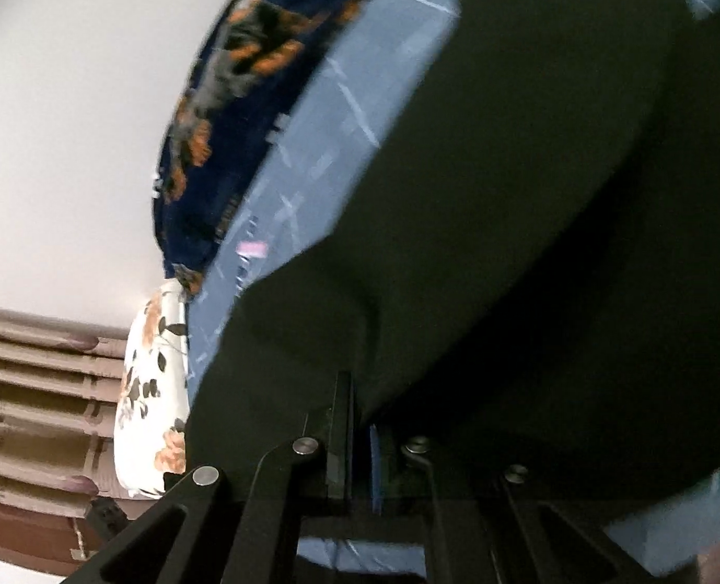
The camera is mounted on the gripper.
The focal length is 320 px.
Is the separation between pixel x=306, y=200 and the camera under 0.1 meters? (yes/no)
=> No
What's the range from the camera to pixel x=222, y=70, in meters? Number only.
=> 0.321
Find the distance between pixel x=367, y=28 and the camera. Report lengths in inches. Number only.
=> 10.3
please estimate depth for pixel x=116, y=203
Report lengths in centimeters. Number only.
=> 58.6
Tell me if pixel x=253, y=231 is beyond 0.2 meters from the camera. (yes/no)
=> Yes
